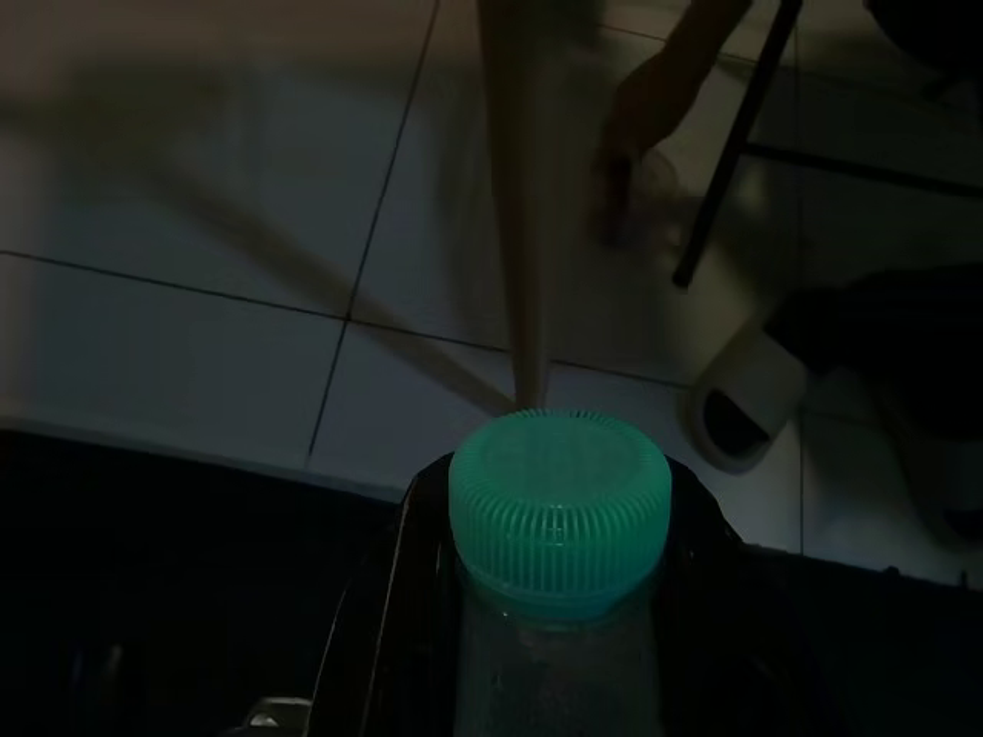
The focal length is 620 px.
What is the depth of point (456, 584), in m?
0.07
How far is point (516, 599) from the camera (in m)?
0.07
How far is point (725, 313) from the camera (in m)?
0.70
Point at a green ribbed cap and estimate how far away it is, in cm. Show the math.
Location: (561, 495)
Opposite edges: (450, 515), (668, 515)
Size in the image = 668 - 450 = 218 px
Real size ≈ 2.5 cm
Distance = focal length × real size / size in the image = 620 × 2.5 / 218 = 7.1 cm
